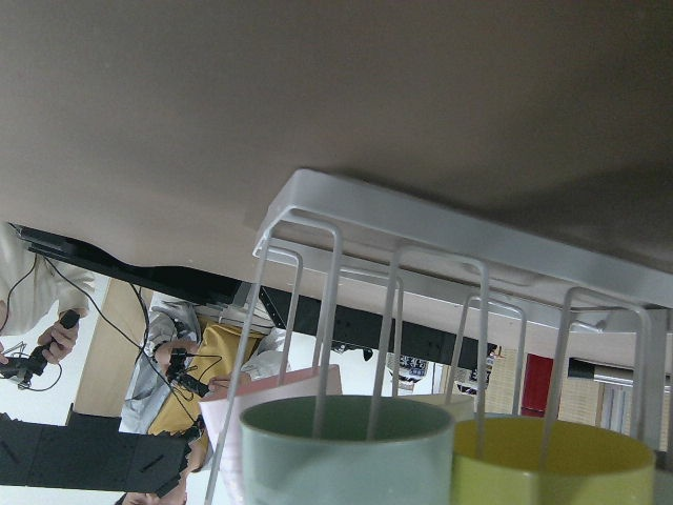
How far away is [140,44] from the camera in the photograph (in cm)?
11.0

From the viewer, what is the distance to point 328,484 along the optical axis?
136mm

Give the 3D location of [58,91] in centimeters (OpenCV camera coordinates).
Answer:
(-8.2, -4.9, 14.4)

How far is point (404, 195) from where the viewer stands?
0.17 m

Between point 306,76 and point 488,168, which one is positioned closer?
point 306,76

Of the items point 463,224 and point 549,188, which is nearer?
point 549,188

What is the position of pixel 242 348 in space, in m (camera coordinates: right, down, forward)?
(-0.044, 0.043, 0.227)

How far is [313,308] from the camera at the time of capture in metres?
0.65

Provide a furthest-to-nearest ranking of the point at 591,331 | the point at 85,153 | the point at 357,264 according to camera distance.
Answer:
1. the point at 591,331
2. the point at 357,264
3. the point at 85,153

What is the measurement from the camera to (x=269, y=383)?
0.25 m

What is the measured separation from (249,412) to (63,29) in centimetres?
13.1

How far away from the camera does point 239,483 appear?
23.4cm

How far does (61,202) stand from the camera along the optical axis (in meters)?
0.32

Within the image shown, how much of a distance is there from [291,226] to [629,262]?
155mm

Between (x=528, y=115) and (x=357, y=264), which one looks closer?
(x=528, y=115)

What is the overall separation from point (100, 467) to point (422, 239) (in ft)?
3.67

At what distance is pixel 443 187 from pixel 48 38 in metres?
0.12

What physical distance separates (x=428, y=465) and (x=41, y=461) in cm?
111.8

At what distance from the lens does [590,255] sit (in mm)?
194

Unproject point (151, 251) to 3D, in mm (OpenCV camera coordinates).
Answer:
(-176, -3, 464)

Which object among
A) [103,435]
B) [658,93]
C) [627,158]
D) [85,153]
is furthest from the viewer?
[103,435]

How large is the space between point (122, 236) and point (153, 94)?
0.31 m

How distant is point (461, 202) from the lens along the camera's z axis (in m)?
0.17
